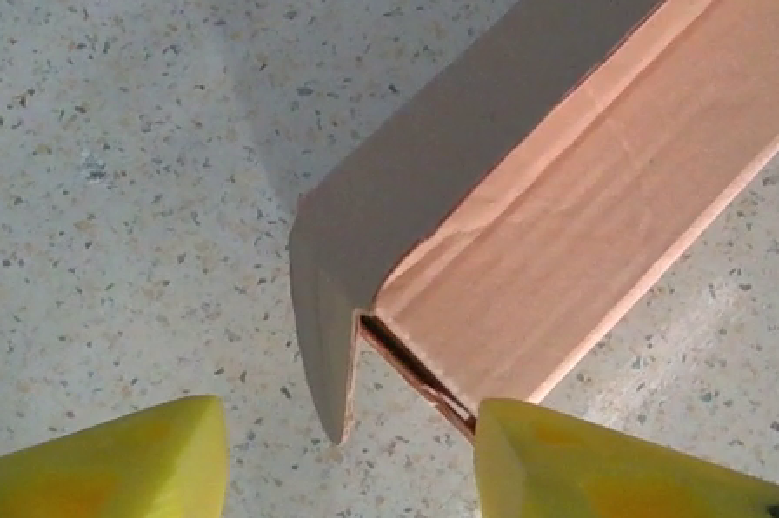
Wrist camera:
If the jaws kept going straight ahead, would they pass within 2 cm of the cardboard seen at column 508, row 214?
no
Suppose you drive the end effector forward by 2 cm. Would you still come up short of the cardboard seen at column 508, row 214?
yes
